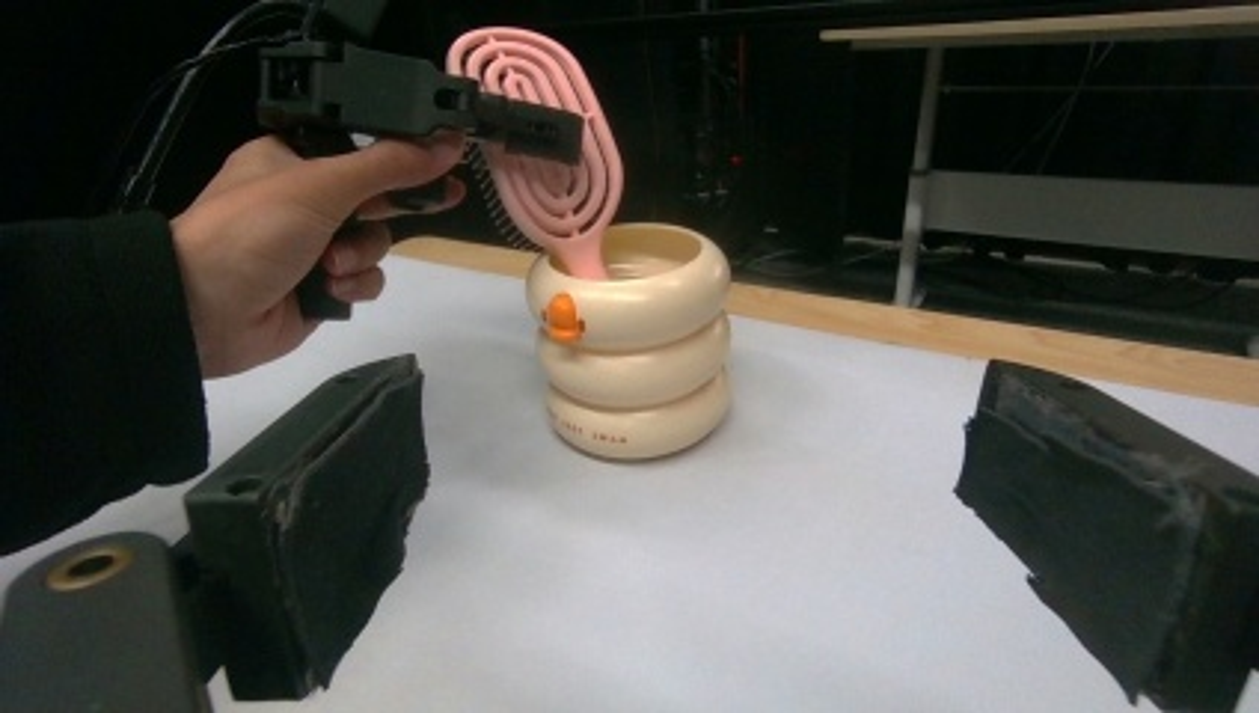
If someone slid the pink vented hairbrush over to the cream holder at <630, 328>, would it travel up or down in the frame? Down.
Does the width of the cream holder at <630, 328> exceed 6 cm? Yes.
